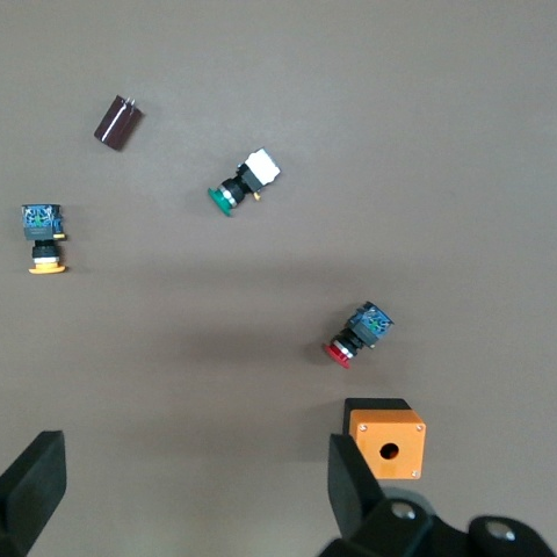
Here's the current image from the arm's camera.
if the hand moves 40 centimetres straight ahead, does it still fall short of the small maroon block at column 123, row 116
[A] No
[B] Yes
[A] No
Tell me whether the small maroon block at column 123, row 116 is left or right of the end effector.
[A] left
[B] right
[A] left
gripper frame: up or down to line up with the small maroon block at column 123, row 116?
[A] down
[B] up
[B] up
